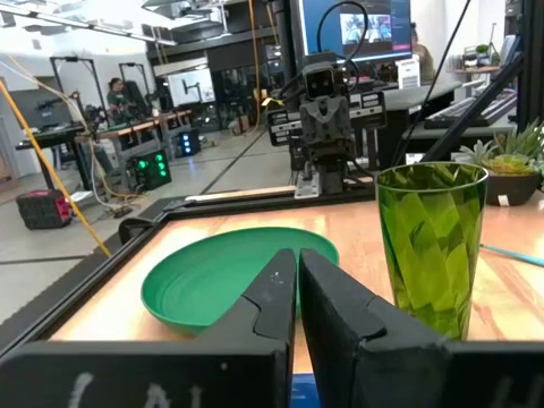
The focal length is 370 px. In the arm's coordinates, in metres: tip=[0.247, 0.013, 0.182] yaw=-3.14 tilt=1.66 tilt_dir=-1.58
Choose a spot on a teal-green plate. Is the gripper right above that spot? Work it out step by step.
Teal-green plate: at (198, 279)
Where the gripper would land: below the image
Offset right in the image: about -0.130 m
Offset up in the image: about 0.366 m
Image right, in the arm's axes = (cos(yaw), sin(yaw)) = (cos(-3.14), sin(-3.14)) = (-1.000, -0.002)
Image up, in the arm's axes = (-sin(yaw), cos(yaw)) = (0.002, -1.000)
Move = offset right * image right + offset up * image up = -0.130 * (-1.000, -0.002) + 0.366 * (0.002, -1.000) = (0.131, -0.366) m
New position = tip + move = (0.247, 0.013) + (0.131, -0.366) = (0.378, -0.353) m
Distance to move = sqrt(0.131^2 + (-0.366)^2) = 0.389 m
Lined up (within 0.02 m)? 0.389 >= 0.02, so no
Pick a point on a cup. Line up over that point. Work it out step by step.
Cup: at (431, 193)
Where the gripper would land: below the image
Offset right in the image: about 0.110 m
Offset up in the image: about 0.167 m
Image right, in the arm's axes = (cos(yaw), sin(yaw)) = (cos(-3.14), sin(-3.14)) = (-1.000, -0.002)
Image up, in the arm's axes = (-sin(yaw), cos(yaw)) = (0.002, -1.000)
Move = offset right * image right + offset up * image up = 0.110 * (-1.000, -0.002) + 0.167 * (0.002, -1.000) = (-0.110, -0.167) m
New position = tip + move = (0.247, 0.013) + (-0.110, -0.167) = (0.137, -0.154) m
Distance to move = sqrt((-0.110)^2 + (-0.167)^2) = 0.200 m
Lined up before moving (within 0.02 m)? 0.200 >= 0.02, so no
